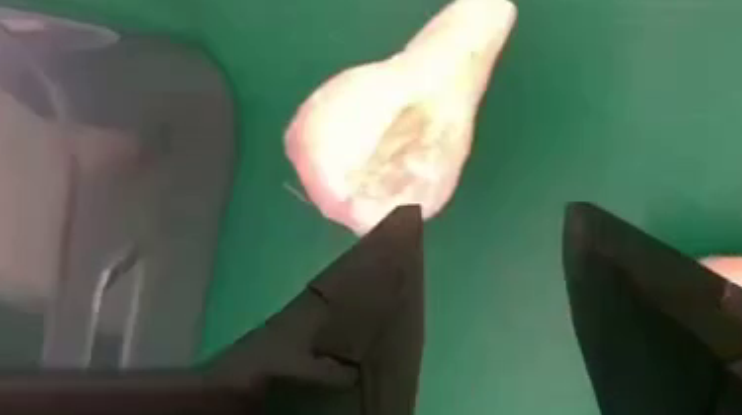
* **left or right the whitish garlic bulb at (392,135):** Left.
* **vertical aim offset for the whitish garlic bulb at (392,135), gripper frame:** Up by 0.3 centimetres.
